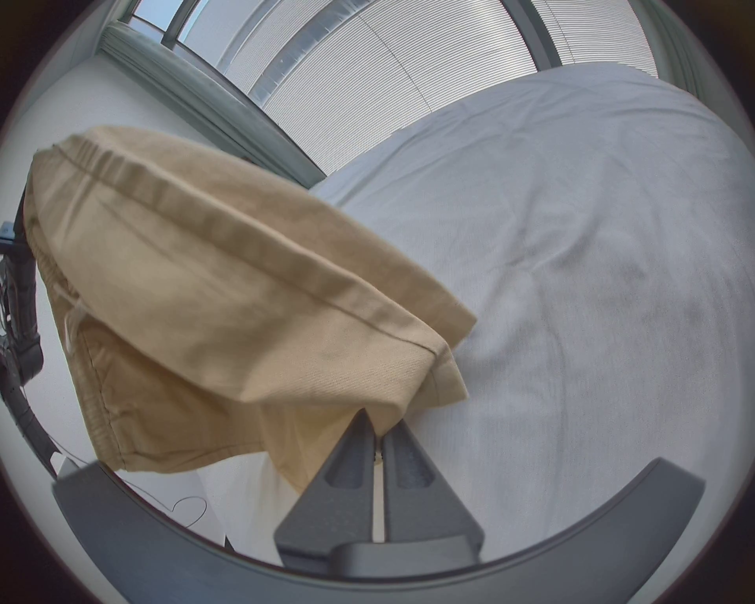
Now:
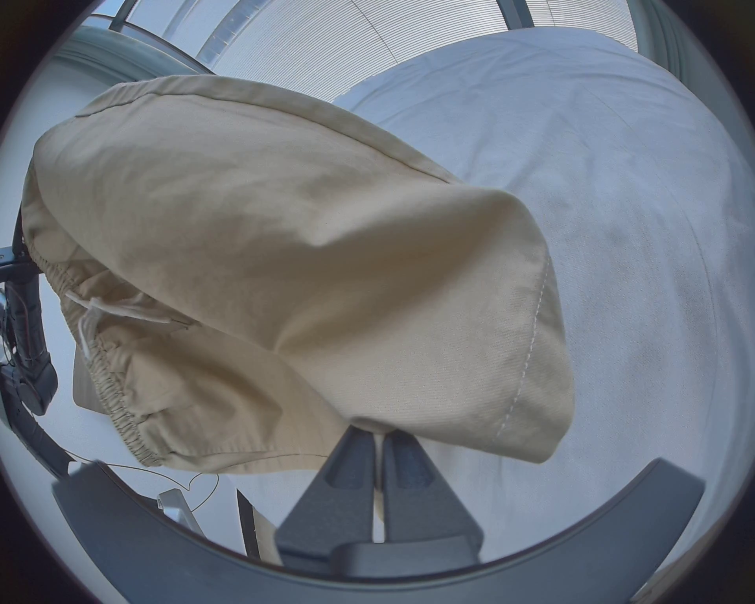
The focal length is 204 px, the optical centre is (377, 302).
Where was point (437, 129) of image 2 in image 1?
[482, 176]
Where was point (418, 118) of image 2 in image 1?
[460, 165]
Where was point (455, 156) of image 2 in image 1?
[505, 208]
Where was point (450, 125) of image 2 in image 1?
[496, 173]
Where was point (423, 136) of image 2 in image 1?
[467, 184]
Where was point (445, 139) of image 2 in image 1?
[492, 188]
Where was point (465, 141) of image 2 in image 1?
[516, 191]
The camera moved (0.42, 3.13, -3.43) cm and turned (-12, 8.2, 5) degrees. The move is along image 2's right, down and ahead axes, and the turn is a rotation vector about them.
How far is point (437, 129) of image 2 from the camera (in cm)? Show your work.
Match in image 1: (482, 176)
Lens distortion: too large to triangulate
Estimated depth ~ 24.6 cm
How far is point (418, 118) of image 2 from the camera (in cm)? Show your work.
Match in image 1: (460, 165)
Lens distortion: too large to triangulate
Estimated depth ~ 28.1 cm
